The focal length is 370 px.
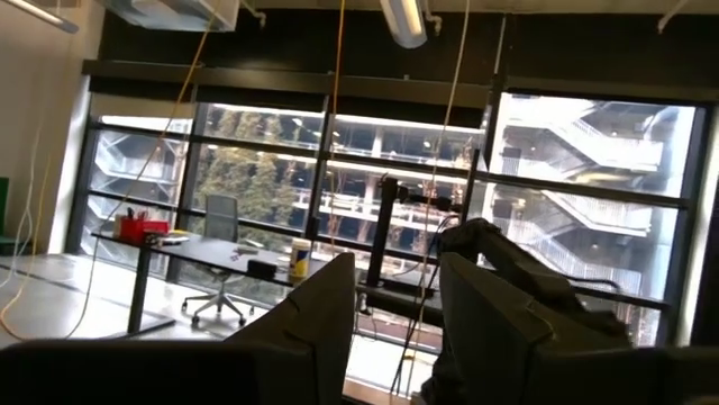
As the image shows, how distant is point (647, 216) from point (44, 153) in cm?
593.0

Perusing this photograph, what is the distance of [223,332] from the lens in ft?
9.825

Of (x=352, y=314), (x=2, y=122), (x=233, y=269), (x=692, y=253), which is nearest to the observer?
(x=352, y=314)

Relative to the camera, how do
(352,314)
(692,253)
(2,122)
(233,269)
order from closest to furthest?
(352,314) < (233,269) < (692,253) < (2,122)

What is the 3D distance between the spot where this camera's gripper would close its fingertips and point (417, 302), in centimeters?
113.4

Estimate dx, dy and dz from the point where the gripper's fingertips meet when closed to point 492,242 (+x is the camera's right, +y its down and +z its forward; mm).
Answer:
(206, 41, 496)

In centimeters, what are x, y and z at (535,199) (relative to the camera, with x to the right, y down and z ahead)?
(149.2, -5.6, 313.7)

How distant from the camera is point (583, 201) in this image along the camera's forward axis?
119.50 inches

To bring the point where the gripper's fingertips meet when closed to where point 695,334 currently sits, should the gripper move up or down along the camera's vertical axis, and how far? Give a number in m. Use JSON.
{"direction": "down", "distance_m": 0.177}

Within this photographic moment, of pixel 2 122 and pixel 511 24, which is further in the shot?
pixel 2 122

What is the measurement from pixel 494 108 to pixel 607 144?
0.957 metres

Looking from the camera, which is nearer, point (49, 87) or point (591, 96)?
point (591, 96)

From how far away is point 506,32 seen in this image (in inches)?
121.18

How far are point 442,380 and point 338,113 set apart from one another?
312.8 cm

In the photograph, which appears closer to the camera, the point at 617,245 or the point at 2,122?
the point at 617,245

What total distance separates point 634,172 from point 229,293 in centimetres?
379.5

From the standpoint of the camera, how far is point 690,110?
9.290 feet

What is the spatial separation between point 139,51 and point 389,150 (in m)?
3.024

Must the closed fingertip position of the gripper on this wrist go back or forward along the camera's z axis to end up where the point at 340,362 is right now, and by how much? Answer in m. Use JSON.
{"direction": "back", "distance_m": 0.027}

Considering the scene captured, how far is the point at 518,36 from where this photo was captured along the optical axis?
3053 mm

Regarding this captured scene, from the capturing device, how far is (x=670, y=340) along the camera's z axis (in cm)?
280.8

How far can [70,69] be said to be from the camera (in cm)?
398.4

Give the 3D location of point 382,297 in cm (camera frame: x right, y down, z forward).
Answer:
(6.6, 31.0, 123.5)

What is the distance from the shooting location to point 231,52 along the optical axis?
370.4 cm

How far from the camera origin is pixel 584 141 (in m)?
3.031

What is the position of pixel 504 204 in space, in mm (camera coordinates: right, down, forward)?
(1252, -18, 3200)

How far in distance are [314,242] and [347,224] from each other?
0.388 meters
